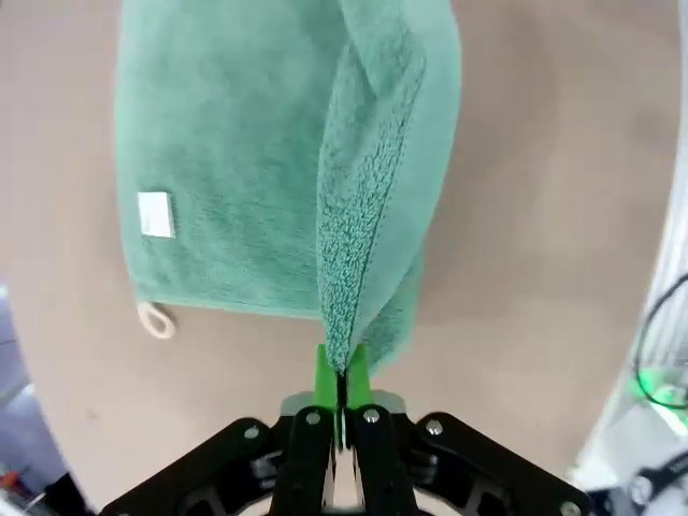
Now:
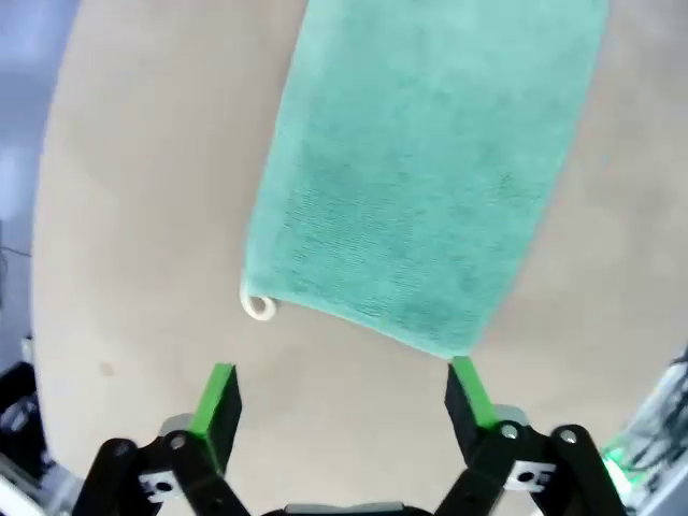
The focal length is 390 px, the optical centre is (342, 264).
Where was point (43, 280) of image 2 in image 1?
[28, 348]
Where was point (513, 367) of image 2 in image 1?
[424, 328]
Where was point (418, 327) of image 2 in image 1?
[297, 309]
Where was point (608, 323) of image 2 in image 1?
[528, 247]
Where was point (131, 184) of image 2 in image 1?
[52, 251]
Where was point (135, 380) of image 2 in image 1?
[112, 416]
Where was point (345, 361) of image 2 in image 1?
[250, 360]
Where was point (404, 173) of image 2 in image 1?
[220, 168]
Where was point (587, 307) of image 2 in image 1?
[486, 237]
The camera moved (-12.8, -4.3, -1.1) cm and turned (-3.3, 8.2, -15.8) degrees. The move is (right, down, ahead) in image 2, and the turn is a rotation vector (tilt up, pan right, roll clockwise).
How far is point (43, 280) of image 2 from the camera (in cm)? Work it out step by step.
In image 1: (28, 348)
Lens distortion: too large to triangulate
Estimated depth ≈ 28.8 cm
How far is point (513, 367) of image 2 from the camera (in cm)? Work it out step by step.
In image 1: (424, 328)
Lens distortion: too large to triangulate
Estimated depth ≈ 28.1 cm
